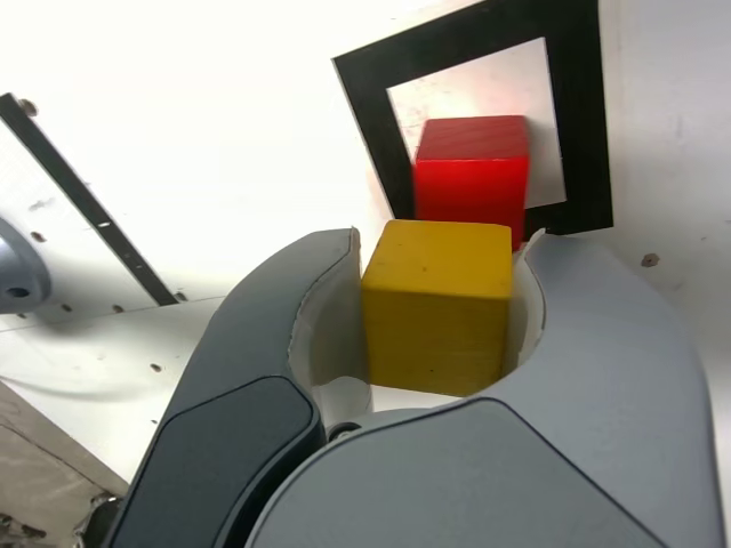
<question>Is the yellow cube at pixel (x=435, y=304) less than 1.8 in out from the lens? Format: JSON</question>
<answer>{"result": false}</answer>
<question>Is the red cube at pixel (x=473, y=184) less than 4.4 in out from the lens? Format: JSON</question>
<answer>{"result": false}</answer>
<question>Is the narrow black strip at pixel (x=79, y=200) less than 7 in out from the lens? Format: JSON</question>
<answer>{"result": false}</answer>
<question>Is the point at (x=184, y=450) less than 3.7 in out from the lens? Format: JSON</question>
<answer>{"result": true}</answer>
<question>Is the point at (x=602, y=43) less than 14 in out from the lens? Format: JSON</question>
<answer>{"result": true}</answer>
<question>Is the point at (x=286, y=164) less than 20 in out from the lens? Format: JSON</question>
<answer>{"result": true}</answer>
